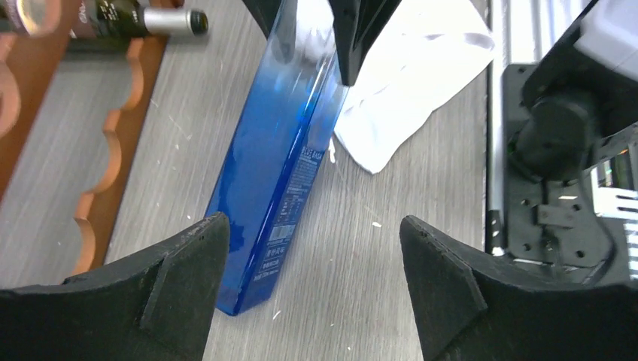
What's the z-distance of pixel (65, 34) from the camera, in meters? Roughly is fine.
0.28 m
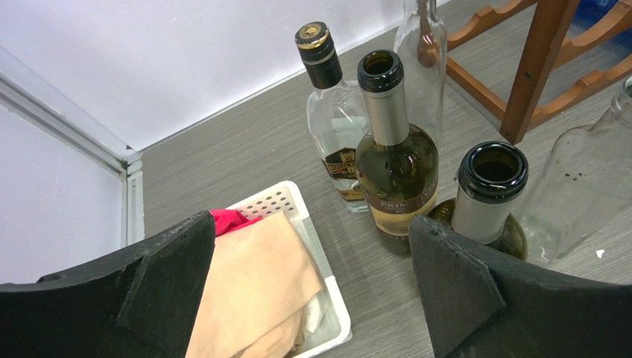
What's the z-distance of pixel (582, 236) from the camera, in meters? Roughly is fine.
0.28 m
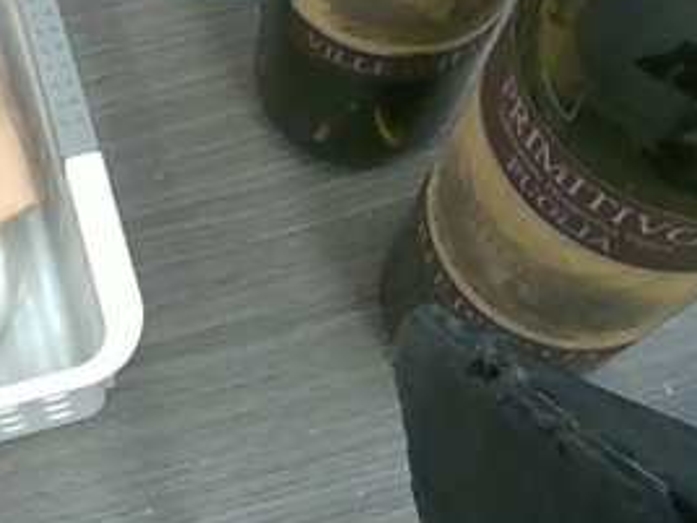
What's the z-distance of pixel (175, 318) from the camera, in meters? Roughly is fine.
0.39 m
